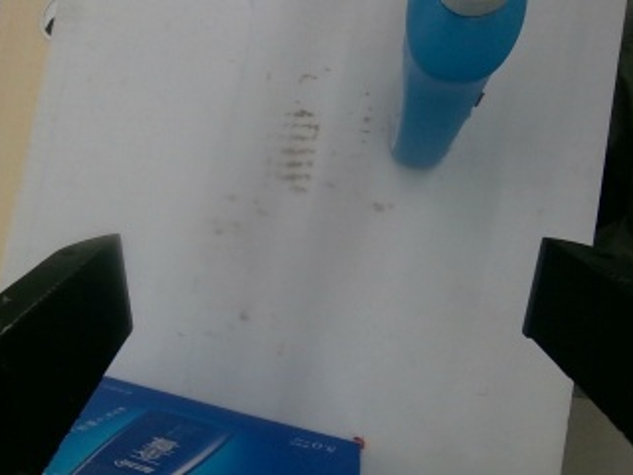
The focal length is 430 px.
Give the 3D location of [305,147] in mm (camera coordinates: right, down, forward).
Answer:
(-10, -77, 370)

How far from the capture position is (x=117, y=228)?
0.380 m

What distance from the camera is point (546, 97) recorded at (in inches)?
13.97

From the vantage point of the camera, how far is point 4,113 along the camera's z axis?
0.424 metres

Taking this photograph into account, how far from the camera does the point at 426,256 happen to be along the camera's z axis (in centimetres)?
35.2

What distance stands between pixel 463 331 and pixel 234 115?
264mm

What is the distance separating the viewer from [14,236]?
1.280 feet

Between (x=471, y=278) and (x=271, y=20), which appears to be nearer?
(x=471, y=278)

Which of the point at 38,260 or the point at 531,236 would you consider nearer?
the point at 531,236

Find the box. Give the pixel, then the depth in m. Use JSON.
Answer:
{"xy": [190, 440], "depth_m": 0.280}

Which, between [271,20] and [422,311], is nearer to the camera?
[422,311]

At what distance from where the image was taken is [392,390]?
344 millimetres

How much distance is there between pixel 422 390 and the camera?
0.342 metres

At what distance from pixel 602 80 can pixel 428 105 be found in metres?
0.199

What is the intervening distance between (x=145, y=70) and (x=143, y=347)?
0.256 metres

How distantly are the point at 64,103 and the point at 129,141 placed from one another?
8.2 centimetres

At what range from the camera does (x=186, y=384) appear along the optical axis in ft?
1.180

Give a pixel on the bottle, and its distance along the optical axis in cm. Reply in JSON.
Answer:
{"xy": [453, 80], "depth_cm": 21.4}

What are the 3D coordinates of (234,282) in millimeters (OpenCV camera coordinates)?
(-71, 38, 364)
